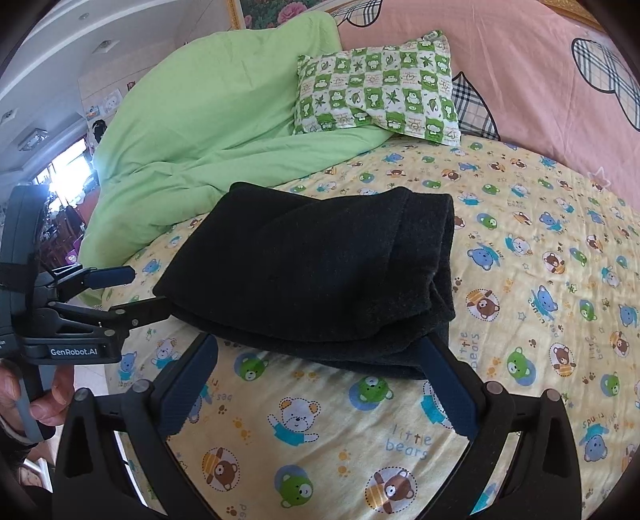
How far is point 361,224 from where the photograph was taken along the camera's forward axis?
152mm

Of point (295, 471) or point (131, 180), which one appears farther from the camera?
point (131, 180)

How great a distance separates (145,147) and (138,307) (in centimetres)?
50.6

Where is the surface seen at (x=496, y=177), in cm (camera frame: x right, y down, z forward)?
(27.0, -13.0, 28.2)

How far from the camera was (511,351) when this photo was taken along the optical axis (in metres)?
0.13

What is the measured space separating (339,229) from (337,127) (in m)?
0.38

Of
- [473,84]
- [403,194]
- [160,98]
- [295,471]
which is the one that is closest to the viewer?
[295,471]

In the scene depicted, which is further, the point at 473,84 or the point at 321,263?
the point at 473,84

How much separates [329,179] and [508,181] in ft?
0.96

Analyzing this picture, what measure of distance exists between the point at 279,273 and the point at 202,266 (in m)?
0.07

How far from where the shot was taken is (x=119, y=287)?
0.930ft

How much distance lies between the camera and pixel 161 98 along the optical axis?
0.40m

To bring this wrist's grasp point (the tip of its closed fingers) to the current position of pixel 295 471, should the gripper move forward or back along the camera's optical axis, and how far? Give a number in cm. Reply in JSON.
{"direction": "back", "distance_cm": 2.2}

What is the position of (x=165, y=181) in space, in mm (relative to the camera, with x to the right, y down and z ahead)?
(-315, -171, 416)

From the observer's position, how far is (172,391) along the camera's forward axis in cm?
6.6

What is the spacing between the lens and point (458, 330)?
0.16 m

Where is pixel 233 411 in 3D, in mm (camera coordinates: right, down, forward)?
(-59, 103, 142)

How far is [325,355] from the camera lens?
135 mm

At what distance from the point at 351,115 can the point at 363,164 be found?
110mm

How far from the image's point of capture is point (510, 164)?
0.29m

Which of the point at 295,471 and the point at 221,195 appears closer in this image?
the point at 295,471

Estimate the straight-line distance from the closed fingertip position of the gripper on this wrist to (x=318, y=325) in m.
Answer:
0.007

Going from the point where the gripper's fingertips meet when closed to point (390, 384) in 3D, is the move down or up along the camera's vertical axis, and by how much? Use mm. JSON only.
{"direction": "down", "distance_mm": 43}

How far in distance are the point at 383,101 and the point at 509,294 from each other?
1.241ft

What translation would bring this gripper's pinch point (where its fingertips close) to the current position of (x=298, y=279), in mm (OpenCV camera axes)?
(-13, -27, 21)

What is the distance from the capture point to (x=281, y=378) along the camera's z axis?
0.523 ft

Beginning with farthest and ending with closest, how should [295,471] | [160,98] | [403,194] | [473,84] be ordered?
[160,98], [473,84], [403,194], [295,471]
